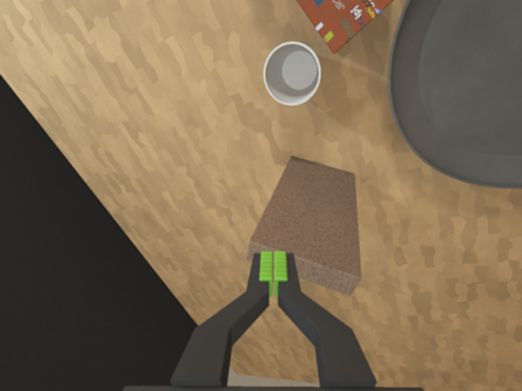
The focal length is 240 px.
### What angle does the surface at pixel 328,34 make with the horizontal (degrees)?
approximately 0°

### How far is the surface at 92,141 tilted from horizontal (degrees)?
approximately 0°

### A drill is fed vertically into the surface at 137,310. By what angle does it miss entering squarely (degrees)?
approximately 90°

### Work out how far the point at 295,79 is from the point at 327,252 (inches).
approximately 7 inches

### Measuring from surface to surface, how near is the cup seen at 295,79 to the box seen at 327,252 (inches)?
approximately 3 inches

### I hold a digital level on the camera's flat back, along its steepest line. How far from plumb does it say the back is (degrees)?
approximately 53°

